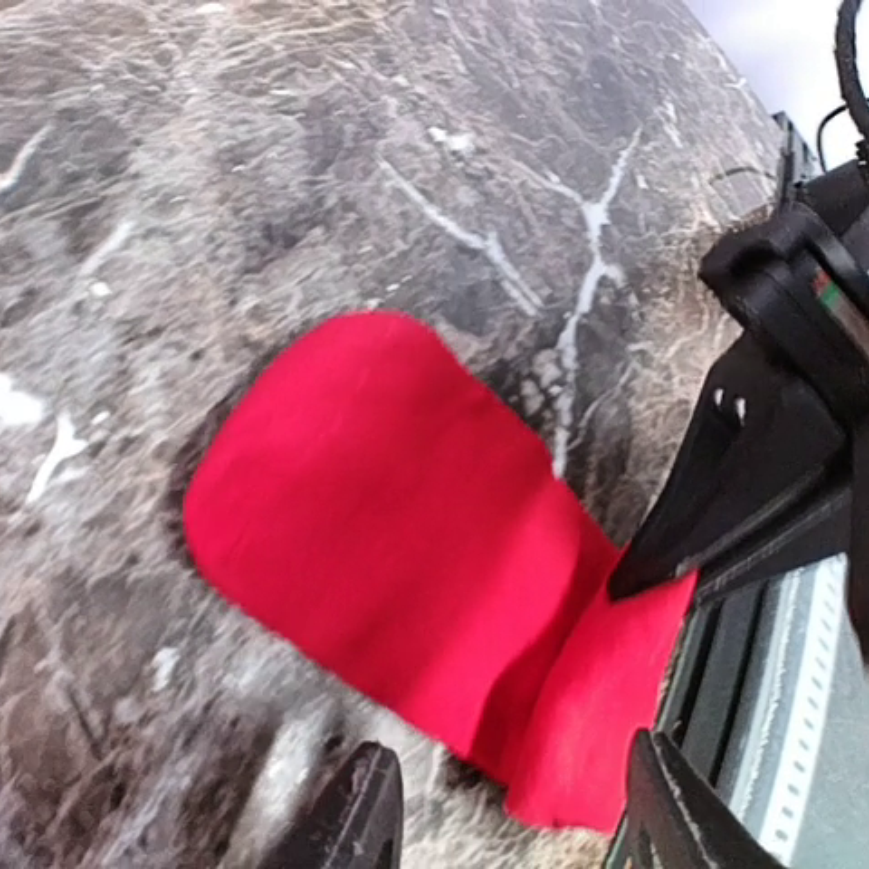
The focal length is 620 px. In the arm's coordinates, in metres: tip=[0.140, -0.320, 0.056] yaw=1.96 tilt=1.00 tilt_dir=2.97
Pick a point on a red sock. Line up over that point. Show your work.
Red sock: at (381, 515)
Going straight down, the gripper lands at: (372, 734)
Error right in the picture ≈ -0.001 m
Error up in the picture ≈ 0.049 m
Picture right, in the arm's axes = (cos(yaw), sin(yaw)) = (cos(1.96), sin(1.96)) = (-0.379, 0.925)
Picture up, in the arm's axes = (-sin(yaw), cos(yaw)) = (-0.925, -0.379)
Move = error right · picture right + error up · picture up = -0.001 · (-0.379, 0.925) + 0.049 · (-0.925, -0.379) = (-0.045, -0.019) m
Target = tip + move = (0.140, -0.320) + (-0.045, -0.019) = (0.095, -0.339) m
Length of the move = √((-0.045)² + (-0.019)²) = 0.049 m
Lined up before moving (within 0.02 m)? 0.049 ≥ 0.02, so no
